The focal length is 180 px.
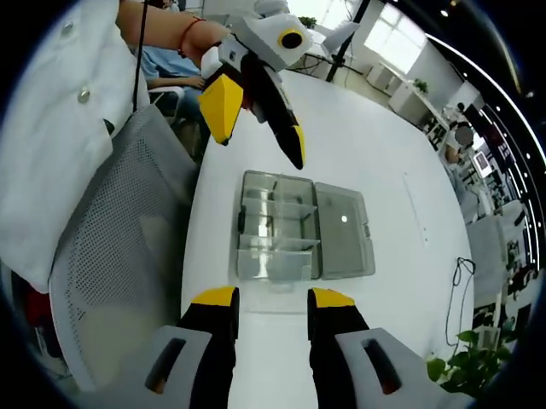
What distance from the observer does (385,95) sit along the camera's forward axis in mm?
3265

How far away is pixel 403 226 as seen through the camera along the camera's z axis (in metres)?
0.380

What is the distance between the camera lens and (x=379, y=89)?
129.54 inches

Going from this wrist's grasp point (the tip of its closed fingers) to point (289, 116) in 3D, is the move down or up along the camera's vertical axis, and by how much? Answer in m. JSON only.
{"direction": "up", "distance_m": 0.166}

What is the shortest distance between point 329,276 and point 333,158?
281mm

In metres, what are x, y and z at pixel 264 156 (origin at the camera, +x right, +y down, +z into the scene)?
(-0.020, -0.106, 0.359)

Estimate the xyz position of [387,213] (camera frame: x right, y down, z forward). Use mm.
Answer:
(281, 13, 382)

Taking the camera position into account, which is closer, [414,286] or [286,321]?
[286,321]

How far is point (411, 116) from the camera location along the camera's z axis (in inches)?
102.20

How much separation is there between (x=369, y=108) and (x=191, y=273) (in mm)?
885

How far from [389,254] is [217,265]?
0.351 m

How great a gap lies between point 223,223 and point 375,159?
0.457 metres

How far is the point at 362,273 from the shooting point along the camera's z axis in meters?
0.267

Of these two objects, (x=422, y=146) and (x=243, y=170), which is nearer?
(x=243, y=170)

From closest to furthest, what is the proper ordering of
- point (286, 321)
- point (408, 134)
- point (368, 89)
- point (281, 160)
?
point (286, 321) → point (281, 160) → point (408, 134) → point (368, 89)

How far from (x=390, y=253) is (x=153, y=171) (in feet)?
1.556

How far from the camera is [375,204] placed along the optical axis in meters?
0.383

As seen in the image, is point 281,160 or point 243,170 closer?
point 243,170

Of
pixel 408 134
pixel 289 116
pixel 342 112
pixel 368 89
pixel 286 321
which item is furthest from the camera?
pixel 368 89

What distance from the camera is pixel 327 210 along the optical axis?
0.304 metres

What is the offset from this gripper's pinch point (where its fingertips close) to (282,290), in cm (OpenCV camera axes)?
(0.8, 4.5, 9.2)

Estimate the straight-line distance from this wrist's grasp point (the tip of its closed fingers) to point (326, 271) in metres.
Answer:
0.152

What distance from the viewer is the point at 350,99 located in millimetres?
626

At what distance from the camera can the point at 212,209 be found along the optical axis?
11.23 inches

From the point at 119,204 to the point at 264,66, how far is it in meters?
0.237

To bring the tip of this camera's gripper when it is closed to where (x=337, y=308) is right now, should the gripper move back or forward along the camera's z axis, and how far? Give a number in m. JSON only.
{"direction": "back", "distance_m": 0.049}

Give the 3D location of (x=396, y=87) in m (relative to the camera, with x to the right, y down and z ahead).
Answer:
(3.022, -2.986, 2.909)
